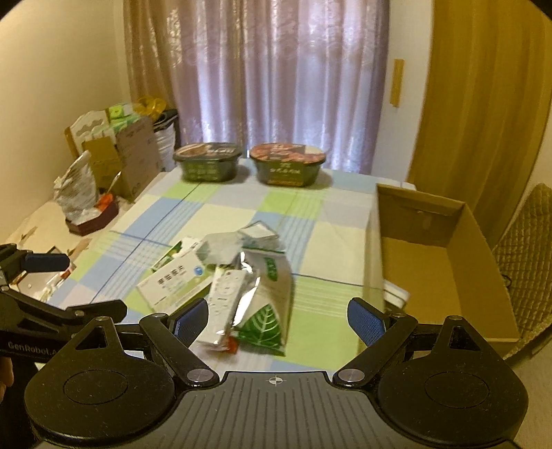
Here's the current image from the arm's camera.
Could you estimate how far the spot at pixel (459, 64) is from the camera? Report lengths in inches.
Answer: Roughly 18.1 in from the viewpoint.
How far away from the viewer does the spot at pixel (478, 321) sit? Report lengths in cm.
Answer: The spot at pixel (478, 321) sits about 31.8 cm away.
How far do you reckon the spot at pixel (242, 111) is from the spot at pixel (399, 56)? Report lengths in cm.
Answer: Best guess: 101.7 cm.
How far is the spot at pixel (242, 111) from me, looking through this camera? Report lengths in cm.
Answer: It's about 150.0 cm away.
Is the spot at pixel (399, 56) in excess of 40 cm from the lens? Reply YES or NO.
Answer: YES
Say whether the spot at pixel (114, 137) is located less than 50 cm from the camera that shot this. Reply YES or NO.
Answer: NO
